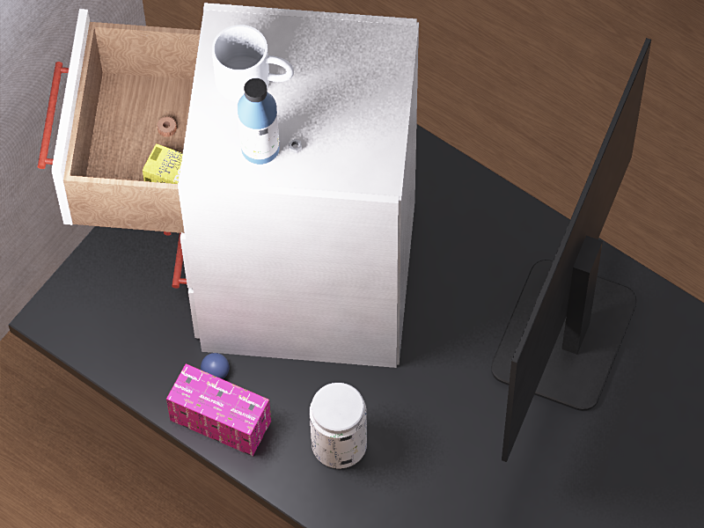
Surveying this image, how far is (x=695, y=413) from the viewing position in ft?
12.90

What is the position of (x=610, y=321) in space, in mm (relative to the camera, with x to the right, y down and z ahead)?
(392, 88, 3992)

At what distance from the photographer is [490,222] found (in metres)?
4.08

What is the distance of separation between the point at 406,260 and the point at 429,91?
115.7 centimetres

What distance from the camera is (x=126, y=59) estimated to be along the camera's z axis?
376.5 cm

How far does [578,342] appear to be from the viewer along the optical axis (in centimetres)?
393.0

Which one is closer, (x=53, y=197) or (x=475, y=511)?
(x=475, y=511)

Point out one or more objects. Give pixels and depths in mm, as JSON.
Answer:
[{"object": "ball", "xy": [216, 365], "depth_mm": 3930}, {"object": "bottle", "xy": [258, 123], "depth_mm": 3445}]

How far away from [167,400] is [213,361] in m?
0.11

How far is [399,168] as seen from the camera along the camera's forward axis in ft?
11.60

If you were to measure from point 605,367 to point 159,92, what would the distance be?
2.591 ft

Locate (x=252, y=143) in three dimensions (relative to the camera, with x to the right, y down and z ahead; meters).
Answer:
(-0.133, -0.161, 3.493)

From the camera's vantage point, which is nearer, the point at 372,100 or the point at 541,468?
the point at 372,100

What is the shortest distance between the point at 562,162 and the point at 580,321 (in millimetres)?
1112

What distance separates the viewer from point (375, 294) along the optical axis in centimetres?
375.9

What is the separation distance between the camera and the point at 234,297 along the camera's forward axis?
381.2 centimetres

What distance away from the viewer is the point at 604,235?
487.2 cm

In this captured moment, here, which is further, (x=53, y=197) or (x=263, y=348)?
(x=53, y=197)
